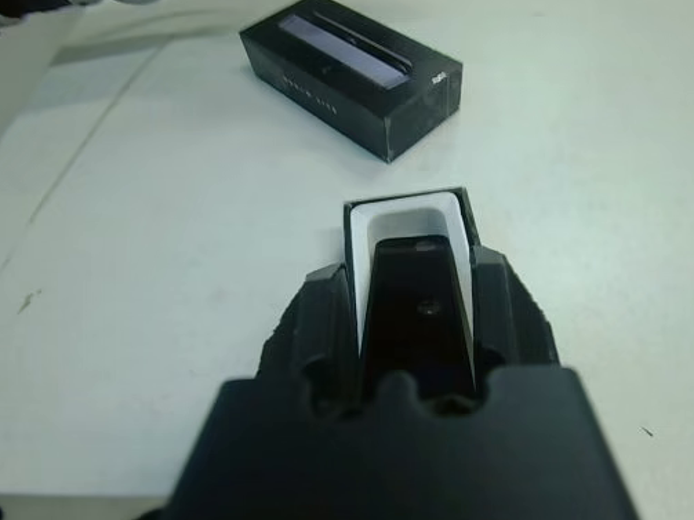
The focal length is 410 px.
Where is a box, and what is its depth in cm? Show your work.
Location: (364, 79)
Edge pixels: (319, 117), (378, 24)
Size in the image = √((378 - 319)² + (117 - 24)²) = 110 px
True size ≈ 5.7 cm
Distance = focal length · true size / size in the image = 410 · 5.7 / 110 = 21.2 cm
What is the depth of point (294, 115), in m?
0.223
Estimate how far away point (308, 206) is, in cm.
19.1
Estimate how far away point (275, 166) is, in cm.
20.5
